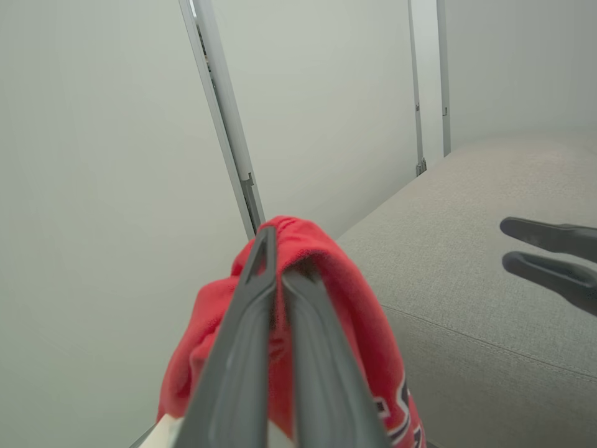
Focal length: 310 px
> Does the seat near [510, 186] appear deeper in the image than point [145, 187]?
yes
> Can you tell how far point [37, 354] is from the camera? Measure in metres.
Looks like 0.485 m.
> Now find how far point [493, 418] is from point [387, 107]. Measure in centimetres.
Somewhere around 116.1 cm.
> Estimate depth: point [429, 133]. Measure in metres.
Close to 1.457 m.
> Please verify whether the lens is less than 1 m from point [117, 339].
yes
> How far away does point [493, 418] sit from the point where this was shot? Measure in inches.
15.0 in from the camera.
